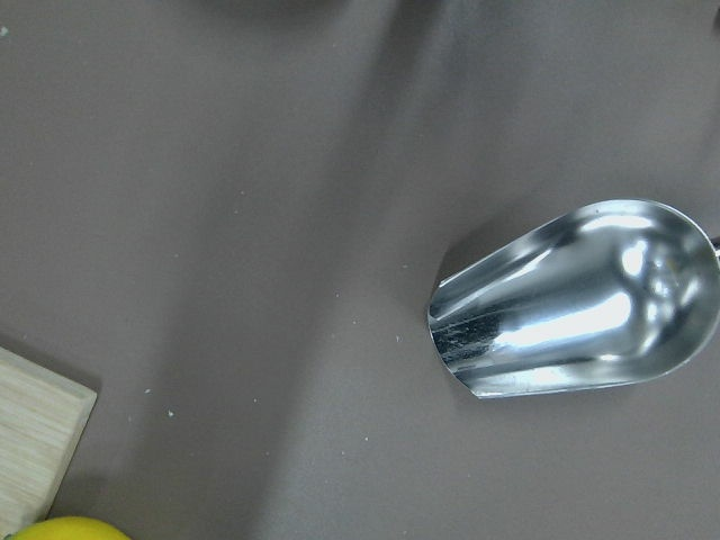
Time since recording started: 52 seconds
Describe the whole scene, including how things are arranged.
A shiny metal scoop rests on the right side of a grey-brown surface, with its open end facing left. At the lower left are the corner of a light wooden piece and part of a rounded yellow object. The middle is mostly empty apart from soft shadows and small pale specks, and a dark shape shows at the top edge.

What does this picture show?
It shows a shiny metal scoop lying on a grey-brown surface, with the corner of a light wooden piece and a rounded yellow object at the lower left.

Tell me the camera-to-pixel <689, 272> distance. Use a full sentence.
From the lens, pixel <689, 272> is about 27.4 cm away.

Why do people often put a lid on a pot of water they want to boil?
A lid keeps the heat in, so the water boils sooner.

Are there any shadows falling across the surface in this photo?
Yes, there are.

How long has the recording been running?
The recording has been running for 52 seconds.

